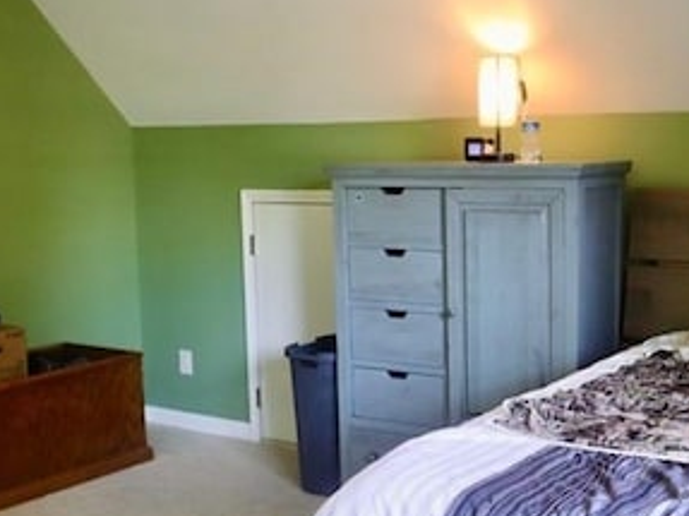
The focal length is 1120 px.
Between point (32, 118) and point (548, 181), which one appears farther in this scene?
point (32, 118)

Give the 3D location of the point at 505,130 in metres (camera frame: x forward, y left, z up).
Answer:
(4.11, -0.59, 0.46)

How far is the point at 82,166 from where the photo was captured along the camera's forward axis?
512 centimetres

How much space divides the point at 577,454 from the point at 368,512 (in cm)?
46

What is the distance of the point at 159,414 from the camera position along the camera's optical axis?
5.43m

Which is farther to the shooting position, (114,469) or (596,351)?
(114,469)

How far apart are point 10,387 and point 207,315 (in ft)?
3.75

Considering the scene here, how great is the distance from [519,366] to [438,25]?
4.02 ft

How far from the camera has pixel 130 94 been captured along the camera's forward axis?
5.14 meters

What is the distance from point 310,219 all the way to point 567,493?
287cm

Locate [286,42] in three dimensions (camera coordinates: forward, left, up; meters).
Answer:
(4.36, 0.22, 0.82)

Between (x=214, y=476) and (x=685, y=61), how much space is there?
2.39 metres

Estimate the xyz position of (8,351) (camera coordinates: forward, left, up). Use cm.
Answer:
(432, 127, -36)

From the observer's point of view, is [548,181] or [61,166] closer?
[548,181]

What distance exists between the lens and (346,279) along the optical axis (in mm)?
3985

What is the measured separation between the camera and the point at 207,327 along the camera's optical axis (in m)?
5.17

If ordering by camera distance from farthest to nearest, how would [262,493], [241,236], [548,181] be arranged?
[241,236]
[262,493]
[548,181]

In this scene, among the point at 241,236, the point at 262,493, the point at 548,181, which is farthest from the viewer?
the point at 241,236

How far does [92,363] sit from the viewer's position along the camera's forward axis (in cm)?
454

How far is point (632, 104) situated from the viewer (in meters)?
3.84

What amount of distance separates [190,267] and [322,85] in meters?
1.19

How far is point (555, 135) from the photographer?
13.3ft

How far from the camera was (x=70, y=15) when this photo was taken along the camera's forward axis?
4838mm
